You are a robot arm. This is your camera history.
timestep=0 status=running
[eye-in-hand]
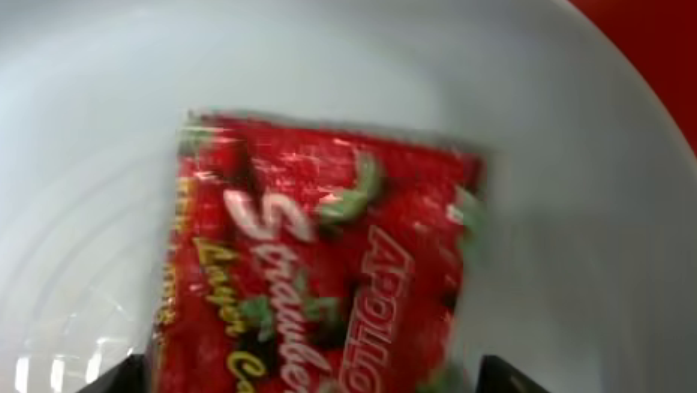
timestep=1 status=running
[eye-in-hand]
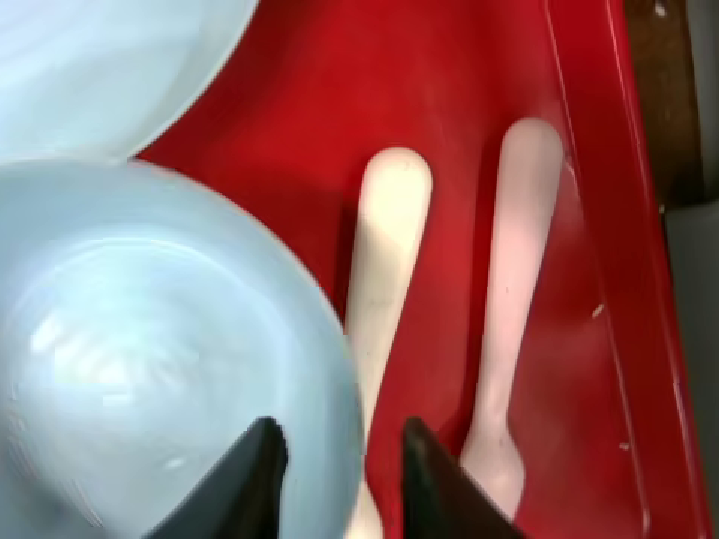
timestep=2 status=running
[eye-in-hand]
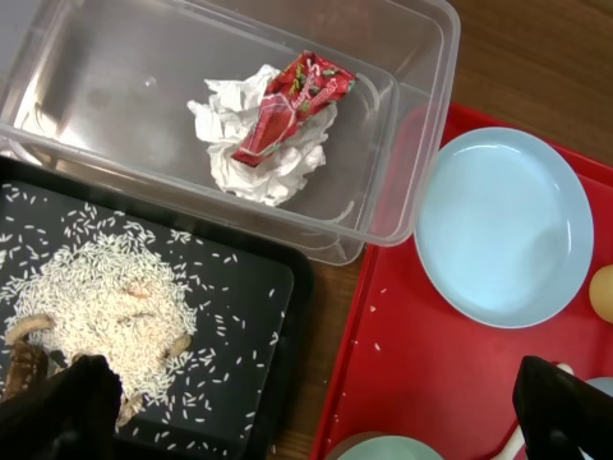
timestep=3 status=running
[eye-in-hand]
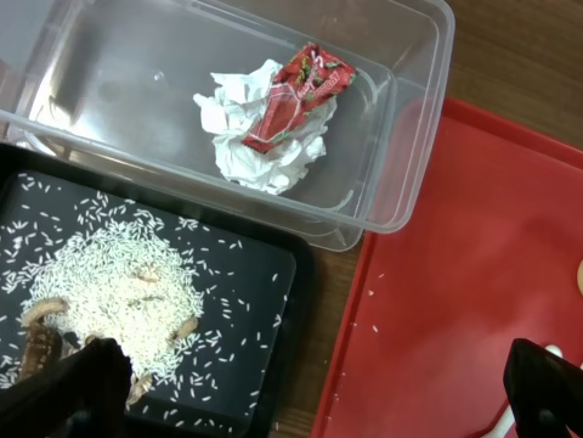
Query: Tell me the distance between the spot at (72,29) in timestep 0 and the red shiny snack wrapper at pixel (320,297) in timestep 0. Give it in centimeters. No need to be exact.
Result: approximately 7 centimetres
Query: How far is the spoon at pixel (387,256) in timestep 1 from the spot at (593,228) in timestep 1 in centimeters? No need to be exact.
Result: approximately 8 centimetres
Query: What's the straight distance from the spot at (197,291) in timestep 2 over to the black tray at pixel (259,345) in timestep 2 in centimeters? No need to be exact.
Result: approximately 7 centimetres
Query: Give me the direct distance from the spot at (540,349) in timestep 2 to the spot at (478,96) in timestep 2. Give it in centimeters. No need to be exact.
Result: approximately 25 centimetres
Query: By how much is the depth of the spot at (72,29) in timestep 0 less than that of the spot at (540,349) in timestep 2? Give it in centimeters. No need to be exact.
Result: 29 centimetres
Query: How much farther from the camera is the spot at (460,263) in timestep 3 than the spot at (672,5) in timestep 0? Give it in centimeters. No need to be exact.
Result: 26 centimetres
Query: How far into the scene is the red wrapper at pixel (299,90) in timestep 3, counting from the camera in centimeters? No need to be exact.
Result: approximately 34 centimetres
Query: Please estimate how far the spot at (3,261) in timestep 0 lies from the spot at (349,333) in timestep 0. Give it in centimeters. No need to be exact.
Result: approximately 7 centimetres
